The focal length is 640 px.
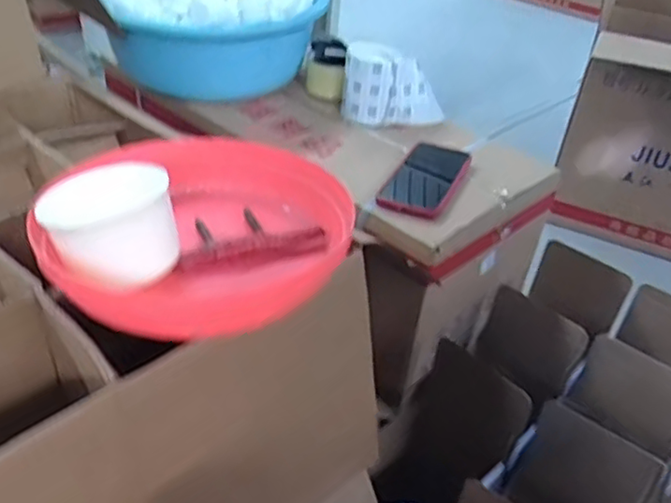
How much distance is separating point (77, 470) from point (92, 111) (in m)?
0.532

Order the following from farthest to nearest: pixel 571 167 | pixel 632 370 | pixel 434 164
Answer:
pixel 571 167 → pixel 434 164 → pixel 632 370

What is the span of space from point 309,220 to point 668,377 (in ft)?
1.713

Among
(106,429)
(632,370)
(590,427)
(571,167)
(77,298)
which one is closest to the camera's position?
(106,429)

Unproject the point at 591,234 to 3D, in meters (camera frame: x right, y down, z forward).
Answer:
(0.697, -0.047, 1.744)

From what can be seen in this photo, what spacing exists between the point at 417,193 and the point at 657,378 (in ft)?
1.256

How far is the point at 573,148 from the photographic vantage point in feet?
5.527

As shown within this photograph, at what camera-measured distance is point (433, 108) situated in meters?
0.982

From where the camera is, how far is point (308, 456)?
55.8 centimetres

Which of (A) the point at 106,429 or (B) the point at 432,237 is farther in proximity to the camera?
(B) the point at 432,237

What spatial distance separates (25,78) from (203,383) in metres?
0.505

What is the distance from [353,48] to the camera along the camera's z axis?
0.943 m

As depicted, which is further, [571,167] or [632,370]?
[571,167]

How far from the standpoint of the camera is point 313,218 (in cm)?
52.8

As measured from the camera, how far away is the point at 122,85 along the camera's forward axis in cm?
112.4

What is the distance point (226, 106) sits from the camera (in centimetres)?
100.1

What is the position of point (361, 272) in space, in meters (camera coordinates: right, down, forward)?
(0.021, 0.017, 0.524)

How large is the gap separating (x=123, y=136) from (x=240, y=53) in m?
0.293

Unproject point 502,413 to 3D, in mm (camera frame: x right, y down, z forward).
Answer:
(194, 189, 748)

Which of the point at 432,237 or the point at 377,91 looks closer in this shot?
the point at 432,237

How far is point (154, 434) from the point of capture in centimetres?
41.2

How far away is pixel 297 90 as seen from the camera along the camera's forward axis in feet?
3.419

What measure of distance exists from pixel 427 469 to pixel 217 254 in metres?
0.538
